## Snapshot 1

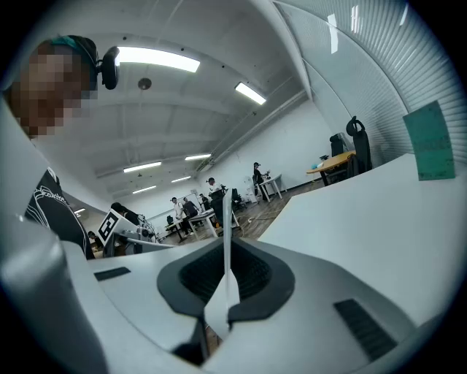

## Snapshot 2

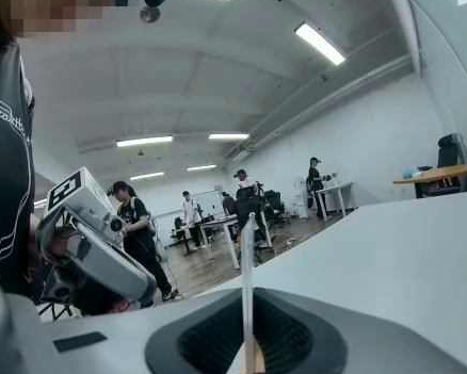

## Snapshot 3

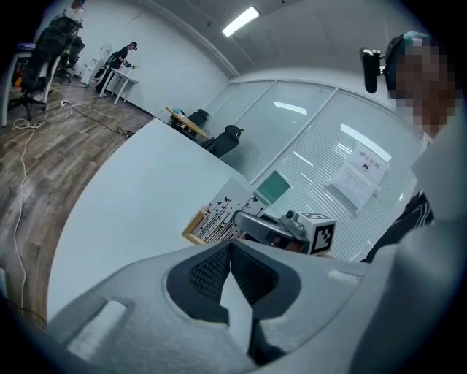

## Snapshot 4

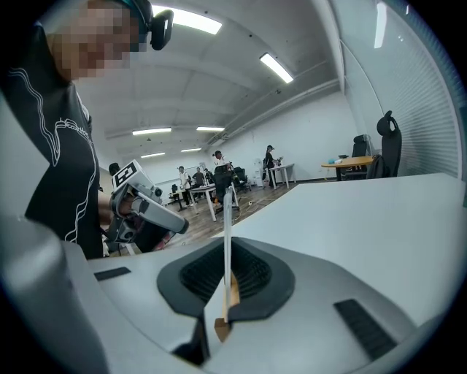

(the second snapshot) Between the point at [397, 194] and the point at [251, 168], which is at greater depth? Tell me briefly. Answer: Probably the point at [251, 168].
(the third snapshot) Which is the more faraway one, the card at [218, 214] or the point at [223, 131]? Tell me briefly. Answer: The point at [223, 131] sits farther back.
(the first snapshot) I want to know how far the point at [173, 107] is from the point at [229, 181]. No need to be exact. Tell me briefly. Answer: Around 4.8 m, point to point.
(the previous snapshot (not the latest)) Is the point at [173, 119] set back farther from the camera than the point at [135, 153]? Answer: yep
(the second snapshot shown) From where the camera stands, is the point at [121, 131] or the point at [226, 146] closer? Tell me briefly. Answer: The point at [121, 131] is in front.
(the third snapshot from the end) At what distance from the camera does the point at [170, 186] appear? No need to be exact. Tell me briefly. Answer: Depth: 6.6 m.
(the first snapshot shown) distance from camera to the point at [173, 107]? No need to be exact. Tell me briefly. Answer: Depth: 2.7 m.
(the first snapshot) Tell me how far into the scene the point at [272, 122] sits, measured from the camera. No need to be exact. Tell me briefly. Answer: Close to 4.1 m.
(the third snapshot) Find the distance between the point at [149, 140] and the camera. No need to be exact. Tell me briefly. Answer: Its depth is about 0.4 m.
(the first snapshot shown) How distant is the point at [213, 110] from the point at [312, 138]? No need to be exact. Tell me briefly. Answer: Around 3.7 m.
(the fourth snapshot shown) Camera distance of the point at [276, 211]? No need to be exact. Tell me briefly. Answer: It's 0.4 m away.
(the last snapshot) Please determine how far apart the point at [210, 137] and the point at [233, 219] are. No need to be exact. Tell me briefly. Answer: It's about 5.6 m.
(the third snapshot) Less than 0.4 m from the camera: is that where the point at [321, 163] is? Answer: nope
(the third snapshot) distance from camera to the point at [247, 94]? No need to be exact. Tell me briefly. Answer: Approximately 1.9 m.
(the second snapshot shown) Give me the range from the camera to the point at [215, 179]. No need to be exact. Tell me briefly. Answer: It's 6.9 m away.
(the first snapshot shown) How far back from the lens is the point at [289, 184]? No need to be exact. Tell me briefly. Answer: Close to 4.3 m.
